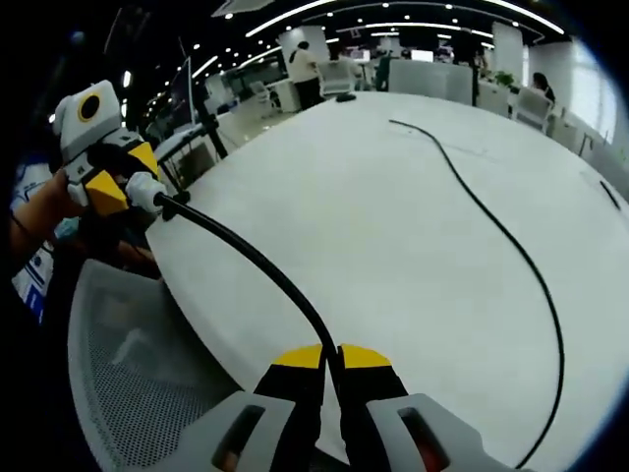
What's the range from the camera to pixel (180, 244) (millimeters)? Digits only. 351
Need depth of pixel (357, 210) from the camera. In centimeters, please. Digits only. 30.0
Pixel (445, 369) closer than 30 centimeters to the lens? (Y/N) Y
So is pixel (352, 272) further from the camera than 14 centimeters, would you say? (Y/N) Y
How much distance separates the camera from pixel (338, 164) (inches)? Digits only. 15.6
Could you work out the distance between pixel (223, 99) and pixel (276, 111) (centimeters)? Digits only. 173.2
